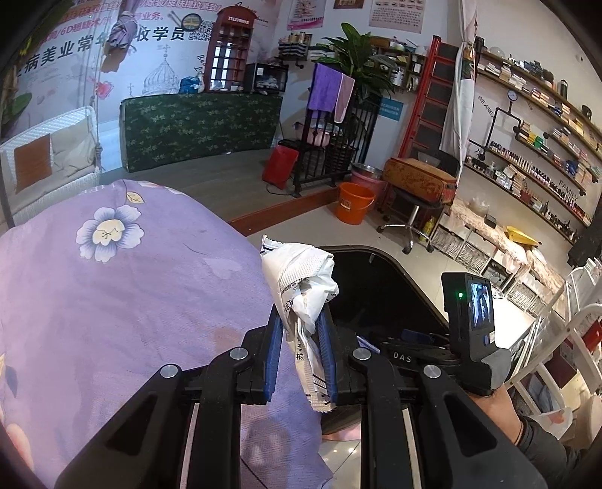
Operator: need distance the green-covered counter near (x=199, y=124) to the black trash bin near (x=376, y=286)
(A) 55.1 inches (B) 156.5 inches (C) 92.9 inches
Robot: (C)
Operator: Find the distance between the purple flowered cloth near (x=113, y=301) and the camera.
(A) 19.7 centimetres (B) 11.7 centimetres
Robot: (A)
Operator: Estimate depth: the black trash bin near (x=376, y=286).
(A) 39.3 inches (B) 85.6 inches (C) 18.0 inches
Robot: (C)
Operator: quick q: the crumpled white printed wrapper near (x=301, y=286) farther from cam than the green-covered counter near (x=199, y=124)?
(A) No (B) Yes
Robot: (A)
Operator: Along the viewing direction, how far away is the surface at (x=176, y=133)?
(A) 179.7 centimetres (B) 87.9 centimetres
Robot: (A)
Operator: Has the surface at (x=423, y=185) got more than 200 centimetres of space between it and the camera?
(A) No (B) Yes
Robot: (A)
